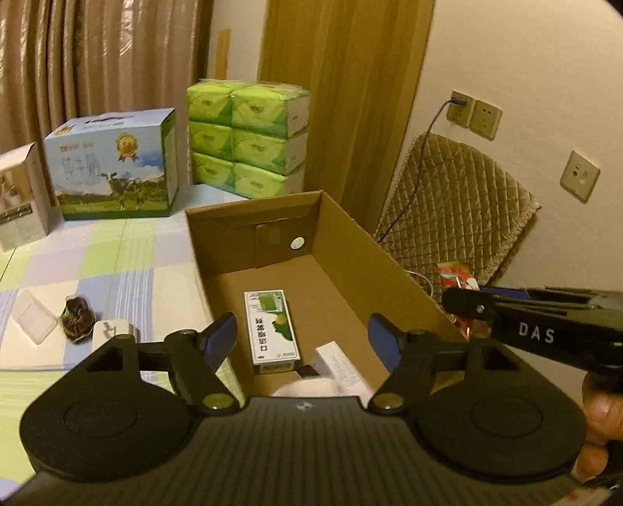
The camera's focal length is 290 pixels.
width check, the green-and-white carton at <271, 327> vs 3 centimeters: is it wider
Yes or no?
Yes
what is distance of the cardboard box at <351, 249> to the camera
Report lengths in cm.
41.6 centimeters
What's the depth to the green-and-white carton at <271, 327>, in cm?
36.0 centimeters
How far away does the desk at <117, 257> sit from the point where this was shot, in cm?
45.2 centimeters
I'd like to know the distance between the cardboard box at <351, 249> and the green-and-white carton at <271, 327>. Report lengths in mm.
157 millimeters
